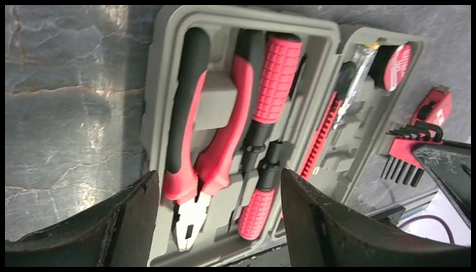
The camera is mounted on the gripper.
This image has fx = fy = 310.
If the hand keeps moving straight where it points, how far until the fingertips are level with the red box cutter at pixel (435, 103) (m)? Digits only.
0.205
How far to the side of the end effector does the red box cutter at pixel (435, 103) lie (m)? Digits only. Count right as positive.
+0.274
